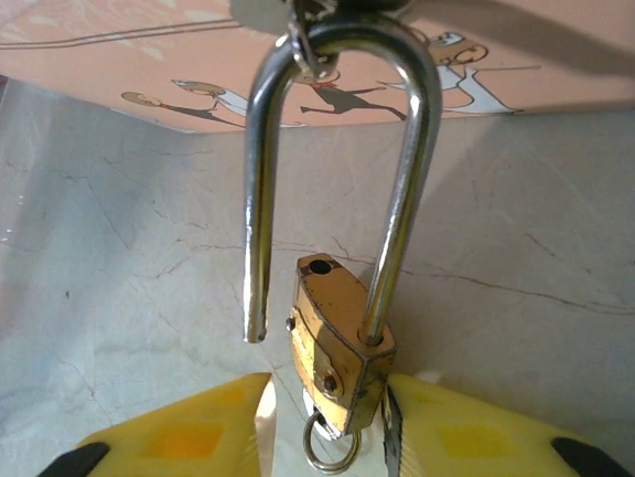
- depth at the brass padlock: 84 mm
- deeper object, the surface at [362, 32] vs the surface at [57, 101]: The surface at [57, 101]
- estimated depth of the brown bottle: Not in frame
